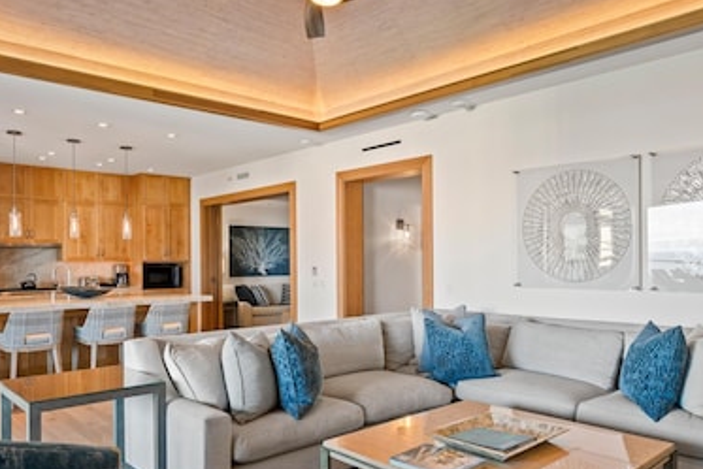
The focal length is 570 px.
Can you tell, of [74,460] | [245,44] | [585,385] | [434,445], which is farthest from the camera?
[245,44]

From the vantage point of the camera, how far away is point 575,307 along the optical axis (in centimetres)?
445

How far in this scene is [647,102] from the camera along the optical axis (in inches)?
161

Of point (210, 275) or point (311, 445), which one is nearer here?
point (311, 445)

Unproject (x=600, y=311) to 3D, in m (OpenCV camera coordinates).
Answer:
(1.90, 0.59, 4.31)

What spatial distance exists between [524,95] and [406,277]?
9.73ft

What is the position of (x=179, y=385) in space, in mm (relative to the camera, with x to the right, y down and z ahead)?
(-946, 837, 3129)

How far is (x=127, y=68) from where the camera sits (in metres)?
4.63

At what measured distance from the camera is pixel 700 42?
3705 millimetres

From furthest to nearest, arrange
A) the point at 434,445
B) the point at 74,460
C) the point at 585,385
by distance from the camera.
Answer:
1. the point at 585,385
2. the point at 434,445
3. the point at 74,460

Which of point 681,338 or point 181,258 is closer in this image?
point 681,338

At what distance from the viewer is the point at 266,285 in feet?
33.7

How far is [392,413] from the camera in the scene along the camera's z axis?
3.53m

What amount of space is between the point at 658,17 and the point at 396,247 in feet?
13.0

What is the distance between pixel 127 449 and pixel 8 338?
2.25 meters

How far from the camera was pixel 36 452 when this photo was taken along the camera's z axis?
76.5 inches

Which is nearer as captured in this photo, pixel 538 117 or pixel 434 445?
pixel 434 445

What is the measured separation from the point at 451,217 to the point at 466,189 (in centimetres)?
30

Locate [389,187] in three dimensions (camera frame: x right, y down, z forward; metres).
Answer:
(0.47, -0.56, 7.03)

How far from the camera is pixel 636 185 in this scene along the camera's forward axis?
13.5 feet

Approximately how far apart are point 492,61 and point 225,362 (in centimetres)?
311

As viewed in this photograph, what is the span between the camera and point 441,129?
5.44 m

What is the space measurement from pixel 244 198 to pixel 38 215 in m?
3.00
